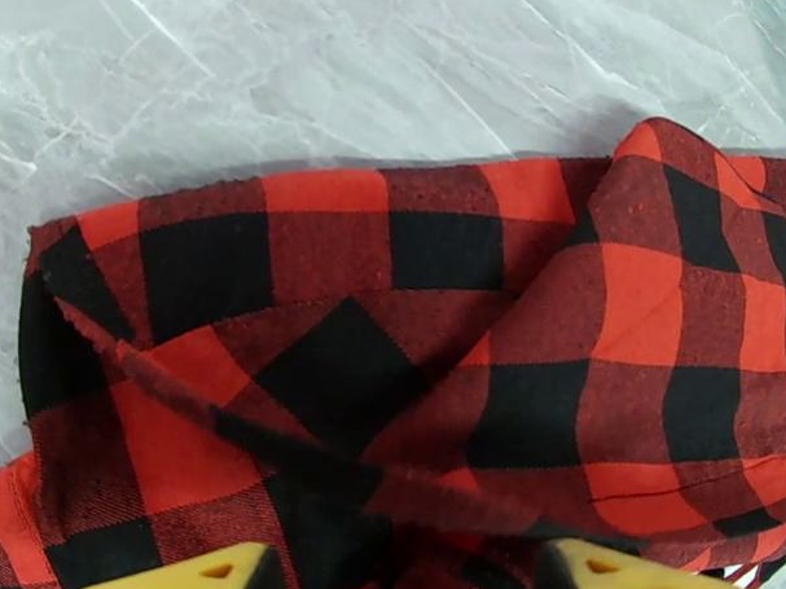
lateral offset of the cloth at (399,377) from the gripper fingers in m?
0.006 metres left.
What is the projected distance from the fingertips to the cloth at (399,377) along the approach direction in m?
0.072 metres.
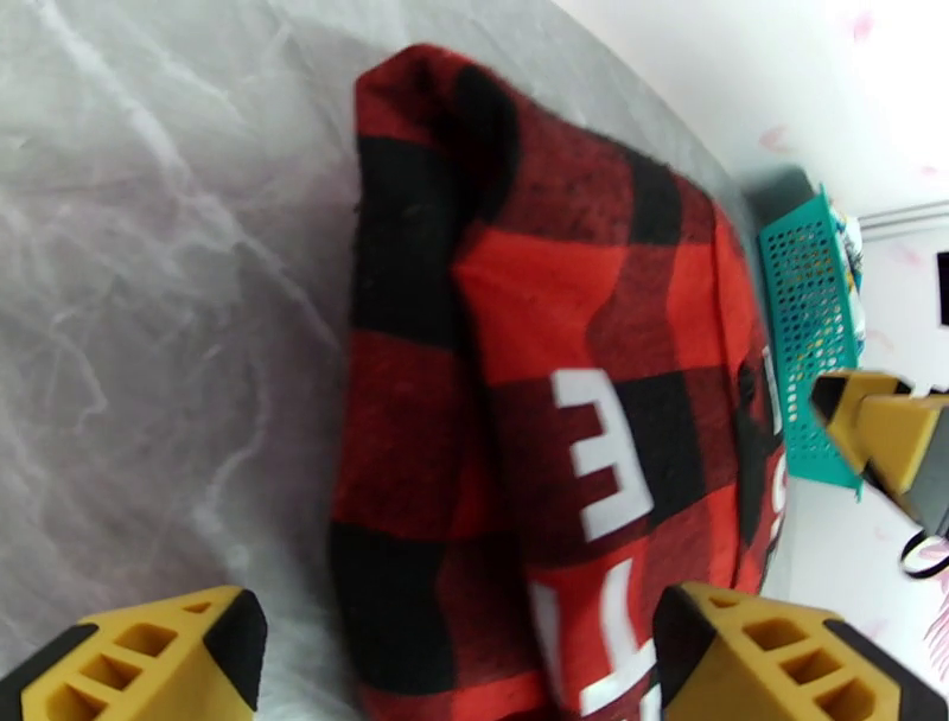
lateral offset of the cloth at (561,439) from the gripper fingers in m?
0.018 metres right.
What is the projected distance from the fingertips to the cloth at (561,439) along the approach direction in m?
0.023 metres.
